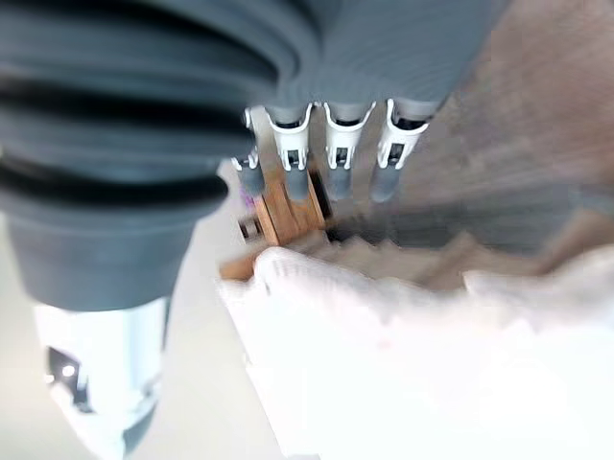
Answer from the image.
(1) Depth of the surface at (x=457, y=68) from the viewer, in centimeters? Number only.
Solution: 8.9
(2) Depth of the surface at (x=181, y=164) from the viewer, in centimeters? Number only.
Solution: 7.2
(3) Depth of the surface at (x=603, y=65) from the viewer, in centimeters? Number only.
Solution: 55.6
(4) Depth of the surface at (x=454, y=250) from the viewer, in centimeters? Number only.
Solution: 67.1
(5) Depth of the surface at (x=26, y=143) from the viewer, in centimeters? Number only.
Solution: 6.1
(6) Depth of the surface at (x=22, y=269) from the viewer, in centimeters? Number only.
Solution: 8.2
